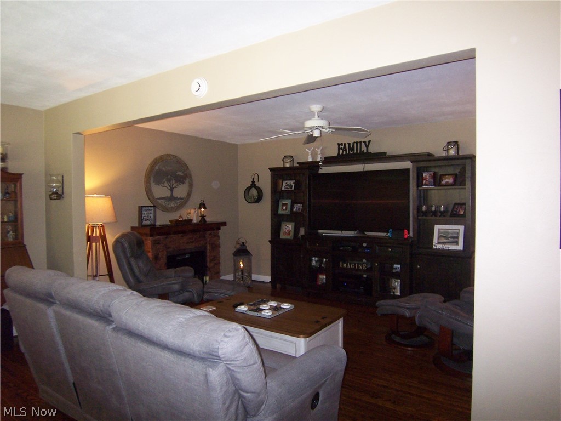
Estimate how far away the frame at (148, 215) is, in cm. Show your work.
Opposite edges: (147, 205), (147, 226)
True span ~ 28.2 cm
Apparent span = 226 - 205 = 21 px
Focal length ~ 370 px
Depth = focal length * true span / apparent span = 370 * 28.2 / 21 = 496.9 cm
